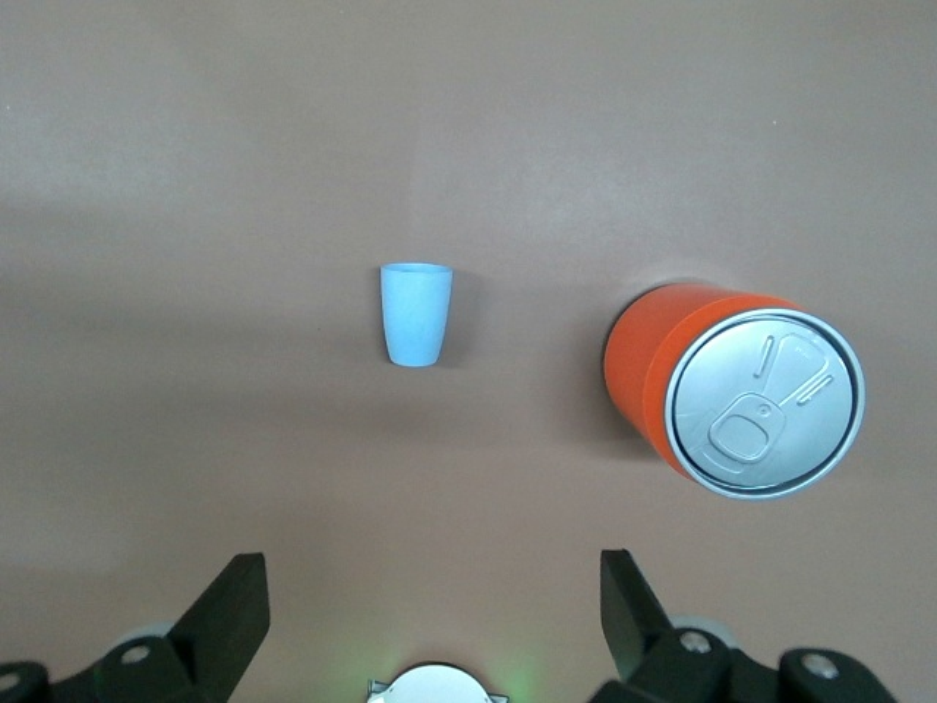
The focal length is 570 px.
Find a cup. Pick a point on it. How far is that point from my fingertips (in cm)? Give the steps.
Where the fingertips would meet: pixel (434, 560), depth ≈ 16.4 cm
Cup: pixel (415, 286), depth ≈ 57.8 cm
Ahead = object depth − fingertip depth = 57.8 − 16.4 = 41.4 cm
Right of the fingertips ≈ -4.7 cm
Down from the fingertips ≈ -12.8 cm
Straight-line distance = √(ahead² + right² + down²) = √(41.4² + (-4.7)² + (-12.8)²) = 43.6 cm
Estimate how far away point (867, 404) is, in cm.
66.4
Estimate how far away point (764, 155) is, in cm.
61.6
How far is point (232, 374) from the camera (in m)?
0.680
